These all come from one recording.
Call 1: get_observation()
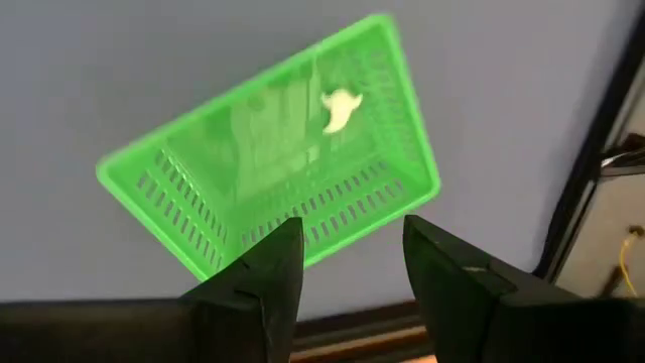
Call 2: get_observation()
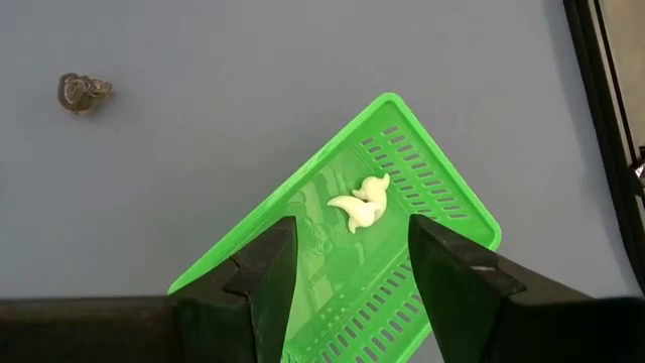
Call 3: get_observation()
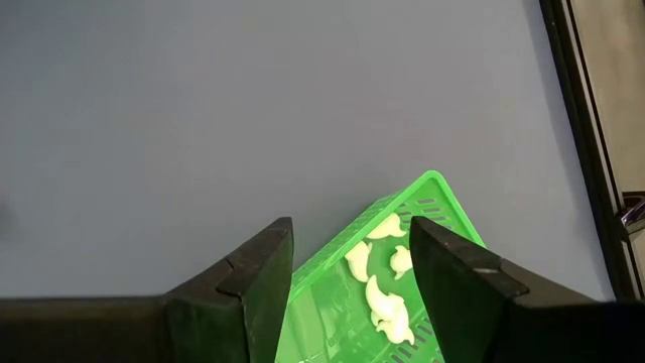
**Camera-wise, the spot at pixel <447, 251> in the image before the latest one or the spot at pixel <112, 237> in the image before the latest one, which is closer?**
Looks like the spot at pixel <447, 251> in the image before the latest one.

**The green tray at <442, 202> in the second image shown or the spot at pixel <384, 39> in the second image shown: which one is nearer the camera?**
It's the green tray at <442, 202> in the second image shown.

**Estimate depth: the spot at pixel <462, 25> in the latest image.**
28.3 cm.

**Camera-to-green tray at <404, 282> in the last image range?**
23.6 cm or so.

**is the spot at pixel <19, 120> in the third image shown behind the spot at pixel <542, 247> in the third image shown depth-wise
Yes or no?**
No

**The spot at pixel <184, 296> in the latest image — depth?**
Roughly 5.9 cm.

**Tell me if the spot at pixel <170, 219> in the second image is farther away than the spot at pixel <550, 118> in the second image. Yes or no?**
No

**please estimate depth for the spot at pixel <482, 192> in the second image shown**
25.5 cm from the camera.

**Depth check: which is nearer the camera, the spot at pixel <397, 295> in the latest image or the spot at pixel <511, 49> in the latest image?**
The spot at pixel <397, 295> in the latest image, by the look of it.

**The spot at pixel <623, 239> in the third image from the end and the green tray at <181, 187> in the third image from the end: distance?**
Close to 44.0 cm.

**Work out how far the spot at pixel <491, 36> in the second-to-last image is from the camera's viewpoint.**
Looks like 26.3 cm.

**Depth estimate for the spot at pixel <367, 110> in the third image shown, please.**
Depth: 24.4 cm.

